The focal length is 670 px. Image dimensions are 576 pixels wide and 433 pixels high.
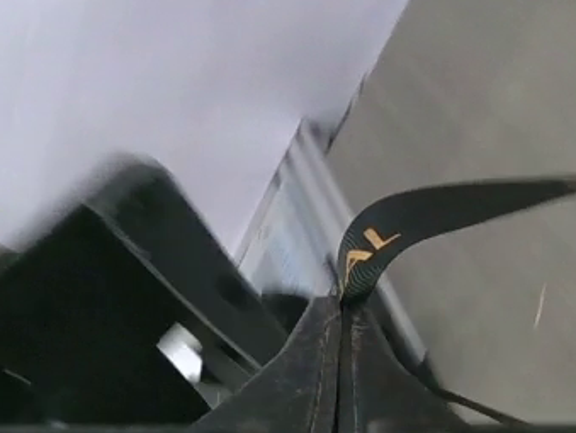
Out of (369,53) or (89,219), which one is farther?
(369,53)

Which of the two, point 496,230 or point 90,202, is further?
point 496,230

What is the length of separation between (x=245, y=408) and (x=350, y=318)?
0.05 metres

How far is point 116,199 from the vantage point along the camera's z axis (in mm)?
173

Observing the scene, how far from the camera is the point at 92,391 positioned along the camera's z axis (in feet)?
0.60

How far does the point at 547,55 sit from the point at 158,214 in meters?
0.34

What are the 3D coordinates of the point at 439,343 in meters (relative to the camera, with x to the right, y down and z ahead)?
(0.111, 0.093, 0.476)

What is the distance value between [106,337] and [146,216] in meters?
0.04

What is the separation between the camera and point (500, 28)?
480 millimetres

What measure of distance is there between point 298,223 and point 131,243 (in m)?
0.54

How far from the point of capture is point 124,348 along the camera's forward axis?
187 millimetres

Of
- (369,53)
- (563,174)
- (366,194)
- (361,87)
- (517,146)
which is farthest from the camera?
(369,53)

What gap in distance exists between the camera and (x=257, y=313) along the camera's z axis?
17.9cm

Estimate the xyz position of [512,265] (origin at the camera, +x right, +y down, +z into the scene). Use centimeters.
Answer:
(14.7, 3.2, 42.4)

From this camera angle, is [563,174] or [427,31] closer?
[563,174]

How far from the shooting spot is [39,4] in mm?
597

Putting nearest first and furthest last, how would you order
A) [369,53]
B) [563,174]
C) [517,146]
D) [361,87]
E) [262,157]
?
[563,174]
[517,146]
[361,87]
[369,53]
[262,157]

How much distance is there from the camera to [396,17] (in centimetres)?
61.4

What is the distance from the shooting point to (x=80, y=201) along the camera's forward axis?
0.587ft

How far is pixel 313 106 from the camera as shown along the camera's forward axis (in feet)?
2.39

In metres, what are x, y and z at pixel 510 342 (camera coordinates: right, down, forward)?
(0.143, 0.081, 0.413)

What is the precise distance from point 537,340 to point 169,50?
17.26 inches

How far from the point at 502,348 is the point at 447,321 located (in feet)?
0.19
